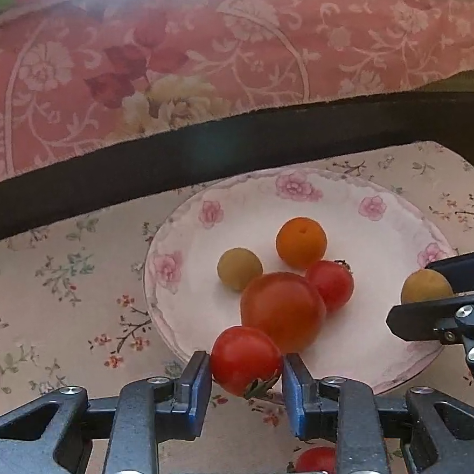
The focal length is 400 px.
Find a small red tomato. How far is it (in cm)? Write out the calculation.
Pixel: (245, 363)
Opposite edges: (219, 335), (270, 387)
Span in pixels = √((270 − 219)² + (387 − 335)²) = 73 px
True span ≈ 2.8 cm
Depth = focal length × true span ÷ span in pixels = 400 × 2.8 ÷ 73 = 15.3 cm
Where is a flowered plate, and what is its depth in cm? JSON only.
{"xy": [380, 232], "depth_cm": 26.7}
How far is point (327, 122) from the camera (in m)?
0.34
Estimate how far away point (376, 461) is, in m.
0.06
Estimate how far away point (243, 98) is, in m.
0.31
